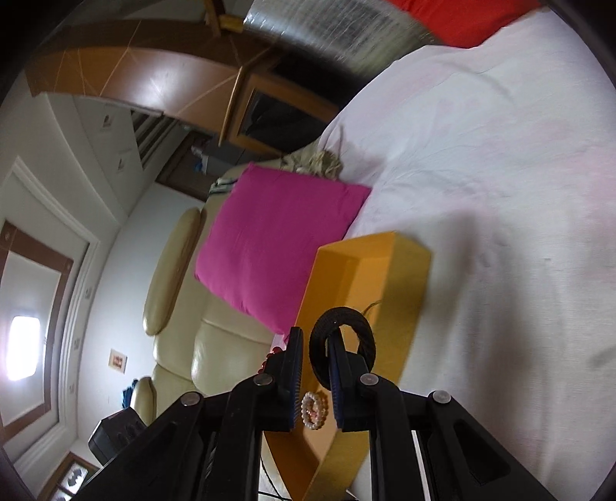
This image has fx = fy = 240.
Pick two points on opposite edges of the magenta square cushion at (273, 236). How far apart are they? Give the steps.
Real size ≈ 36.1 cm
Endpoints: (234, 306), (309, 175)
Size in the image = √((309 − 234)² + (306 − 175)²) = 151 px
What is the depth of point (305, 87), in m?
0.678
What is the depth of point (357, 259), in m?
0.394
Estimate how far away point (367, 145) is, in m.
0.487
